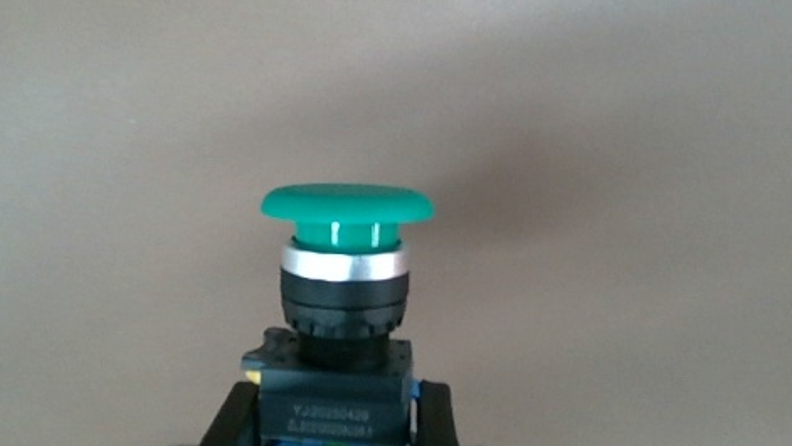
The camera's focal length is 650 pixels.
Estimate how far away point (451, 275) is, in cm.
42.8
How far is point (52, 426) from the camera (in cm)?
52.4
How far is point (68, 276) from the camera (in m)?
0.481
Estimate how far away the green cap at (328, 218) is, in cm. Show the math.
Actual size ≈ 3.7 cm
Opposite edges: (274, 218), (429, 218)
Apparent size = 429 − 274 = 155 px
Distance from the camera = focal length × actual size / apparent size = 650 × 3.7 / 155 = 15.5 cm
